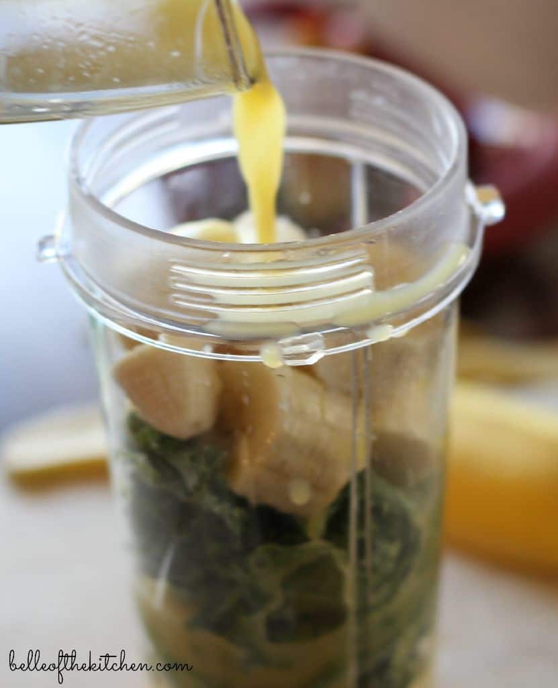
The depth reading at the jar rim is 30.1 centimeters.
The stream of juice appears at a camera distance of 33.9 centimeters.
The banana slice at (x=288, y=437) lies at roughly 32.2 centimeters from the camera.
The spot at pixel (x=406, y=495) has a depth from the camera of 34.9 centimeters.
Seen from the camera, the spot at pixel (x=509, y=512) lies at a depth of 42.7 centimeters.
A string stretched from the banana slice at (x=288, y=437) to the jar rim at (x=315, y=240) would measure 4.9 centimeters.
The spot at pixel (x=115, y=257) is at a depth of 31.7 centimeters.
